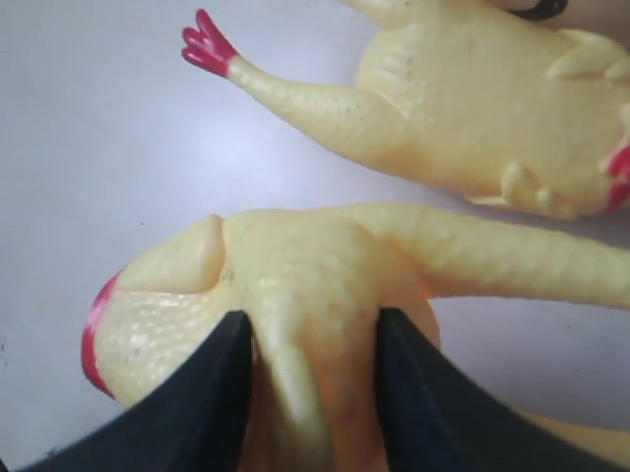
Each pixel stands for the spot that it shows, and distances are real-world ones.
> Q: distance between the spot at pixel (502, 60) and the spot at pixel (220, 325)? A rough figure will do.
about 15 cm
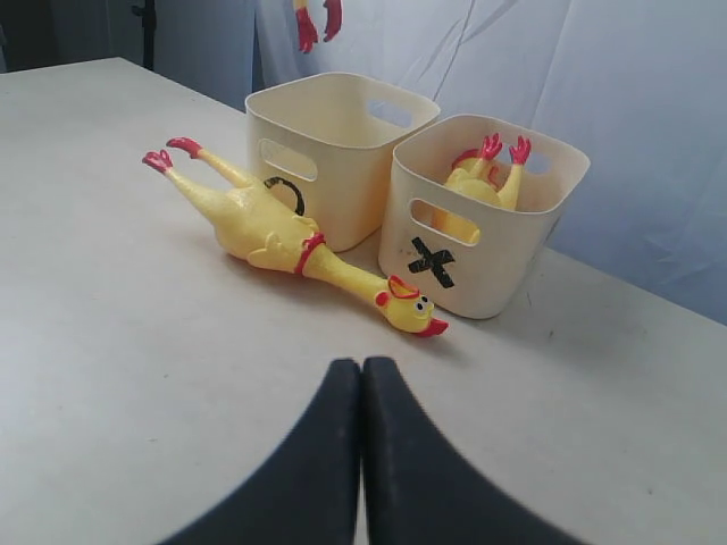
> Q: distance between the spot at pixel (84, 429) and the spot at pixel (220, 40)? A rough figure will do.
about 115 cm
